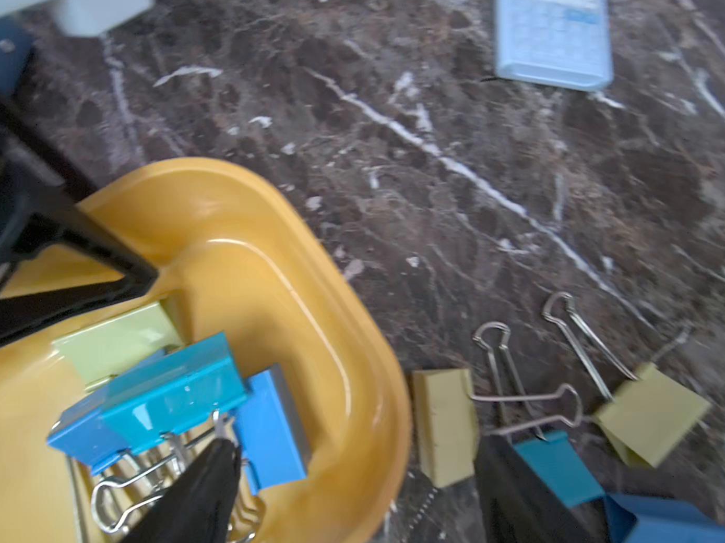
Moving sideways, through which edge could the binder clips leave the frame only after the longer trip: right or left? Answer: right
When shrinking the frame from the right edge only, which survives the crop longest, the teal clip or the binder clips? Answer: the binder clips
